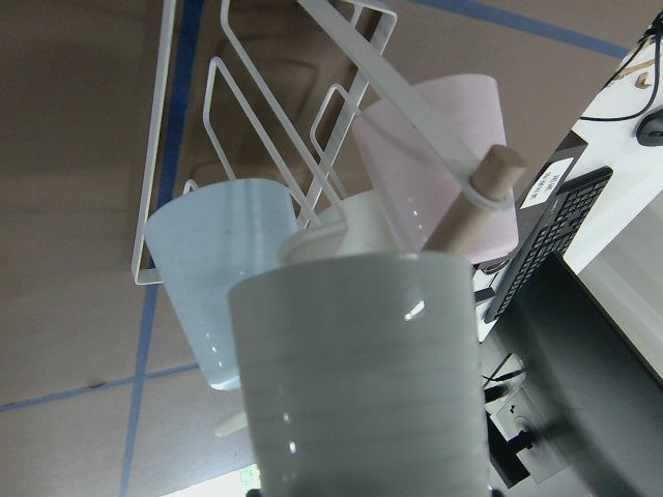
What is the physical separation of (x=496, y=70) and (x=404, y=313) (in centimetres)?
33.8

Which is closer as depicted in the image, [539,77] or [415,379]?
[415,379]

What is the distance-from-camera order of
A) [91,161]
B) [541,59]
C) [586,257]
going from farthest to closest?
[586,257], [541,59], [91,161]

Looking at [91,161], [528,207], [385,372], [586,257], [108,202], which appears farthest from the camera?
[586,257]

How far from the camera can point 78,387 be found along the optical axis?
445mm

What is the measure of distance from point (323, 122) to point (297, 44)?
64mm

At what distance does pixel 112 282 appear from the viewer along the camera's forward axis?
1.192 ft

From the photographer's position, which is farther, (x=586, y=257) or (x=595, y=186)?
(x=586, y=257)

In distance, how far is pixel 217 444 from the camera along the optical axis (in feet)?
2.318

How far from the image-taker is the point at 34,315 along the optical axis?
1.160 feet

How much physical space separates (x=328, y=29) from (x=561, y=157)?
48.4 centimetres

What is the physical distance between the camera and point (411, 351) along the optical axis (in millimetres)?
101

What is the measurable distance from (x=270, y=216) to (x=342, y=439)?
0.133 m

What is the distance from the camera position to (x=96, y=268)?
13.65 inches

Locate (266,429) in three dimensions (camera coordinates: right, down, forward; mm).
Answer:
(-15, 42, 111)

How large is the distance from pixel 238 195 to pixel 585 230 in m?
0.993

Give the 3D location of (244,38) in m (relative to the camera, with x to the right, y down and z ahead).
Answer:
(-0.049, -0.116, 0.268)

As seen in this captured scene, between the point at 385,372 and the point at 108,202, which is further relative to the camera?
the point at 108,202

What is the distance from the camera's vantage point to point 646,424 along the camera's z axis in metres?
0.550

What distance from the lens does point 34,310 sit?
0.350 metres

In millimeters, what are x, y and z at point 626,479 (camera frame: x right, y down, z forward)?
(367, 291, 595)

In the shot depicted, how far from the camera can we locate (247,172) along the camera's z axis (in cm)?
34.1

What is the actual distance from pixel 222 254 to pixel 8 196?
15.9 cm
